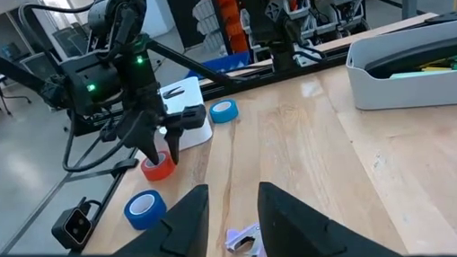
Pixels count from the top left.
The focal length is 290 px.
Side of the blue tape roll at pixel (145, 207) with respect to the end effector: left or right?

left

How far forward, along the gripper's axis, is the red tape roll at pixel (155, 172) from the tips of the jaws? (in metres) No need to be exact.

approx. 0.38 metres

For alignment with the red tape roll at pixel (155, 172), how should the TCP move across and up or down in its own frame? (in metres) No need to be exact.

0.10 metres left, 0.18 metres down

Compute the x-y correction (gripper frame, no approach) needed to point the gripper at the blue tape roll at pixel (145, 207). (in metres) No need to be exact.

0.10 metres left, 0.19 metres down

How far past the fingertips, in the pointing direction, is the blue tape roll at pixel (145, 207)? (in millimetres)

approx. 286 millimetres

